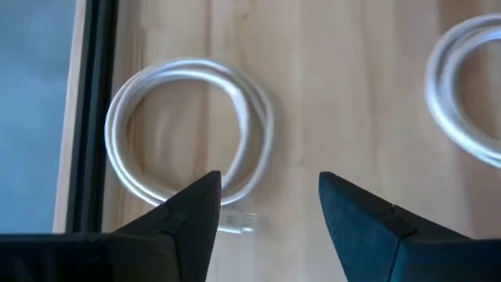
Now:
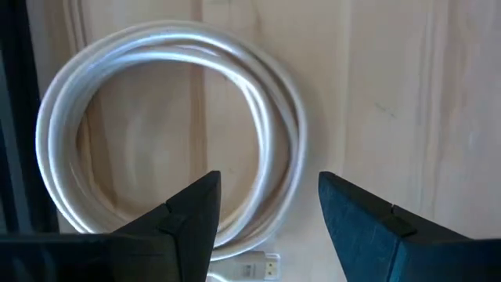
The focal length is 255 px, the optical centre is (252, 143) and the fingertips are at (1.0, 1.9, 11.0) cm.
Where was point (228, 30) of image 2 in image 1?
[225, 61]
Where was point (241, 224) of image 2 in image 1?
[224, 182]
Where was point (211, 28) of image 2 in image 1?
[215, 60]
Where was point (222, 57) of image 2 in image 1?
[220, 76]
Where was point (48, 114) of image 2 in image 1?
[113, 112]
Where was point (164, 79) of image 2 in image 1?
[184, 90]
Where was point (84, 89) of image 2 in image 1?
[135, 94]
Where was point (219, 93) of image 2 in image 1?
[217, 99]
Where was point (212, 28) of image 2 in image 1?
[215, 60]
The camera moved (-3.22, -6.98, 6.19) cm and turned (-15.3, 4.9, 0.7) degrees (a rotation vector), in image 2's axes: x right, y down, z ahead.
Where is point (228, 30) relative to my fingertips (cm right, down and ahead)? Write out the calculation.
In image 1: (225, 61)
Lens distortion: small
Corrected for the turn = (225, 61) rotated by (15.3, -4.9, -0.7) degrees = (196, -25)
Parallax in y = -25 - 30 = -55 px
Pixels from centre = -25 - 143 = -168 px
Depth = (focal length · move down - pixels from centre · move ahead) / parallax = (255 · (-6.98) - (-168) · 6.19) / (-55) = (-1779.9 - (-1039.92)) / (-55) = -739.98 / (-55) = 13.5 cm
Right of the camera = (x - centre x) · depth / focal length = (228 - 252) · 13.5 / 255 = -1.3 cm
Down from the camera = (y - centre y) · depth / focal length = (30 - 143) · 13.5 / 255 = -6.0 cm
From the fingertips = (right, down, depth) - fingertips = (-1.3, -6.0, 13.5) - (1.0, 1.9, 11.0) = (-2.3, -7.9, 2.5) cm
Between the fingers? no
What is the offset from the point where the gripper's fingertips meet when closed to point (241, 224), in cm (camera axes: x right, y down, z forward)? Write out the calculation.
In image 1: (224, 182)
Lens distortion: small
Corrected for the turn = (224, 182) rotated by (15.3, -4.9, -0.7) degrees = (202, 114)
Parallax in y = 114 - 224 = -110 px
Pixels from centre = 114 - 143 = -29 px
Depth = (focal length · move down - pixels from centre · move ahead) / parallax = (255 · (-6.98) - (-29) · 6.19) / (-110) = (-1779.9 - (-179.51)) / (-110) = -1600.39 / (-110) = 14.5 cm
Right of the camera = (x - centre x) · depth / focal length = (241 - 252) · 14.5 / 255 = -0.6 cm
Down from the camera = (y - centre y) · depth / focal length = (224 - 143) · 14.5 / 255 = 4.6 cm
From the fingertips = (right, down, depth) - fingertips = (-0.6, 4.6, 14.5) - (1.0, 1.9, 11.0) = (-1.6, 2.7, 3.5) cm
Between the fingers? no
